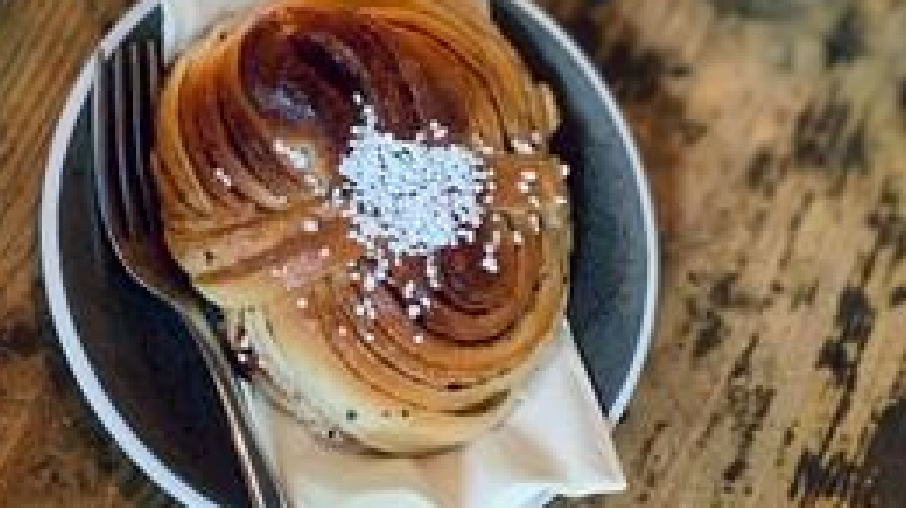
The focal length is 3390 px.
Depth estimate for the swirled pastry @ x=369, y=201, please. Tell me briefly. Approximately 30.9 inches.
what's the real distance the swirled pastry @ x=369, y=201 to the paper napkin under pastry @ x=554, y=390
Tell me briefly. Somewhere around 2.7 inches.
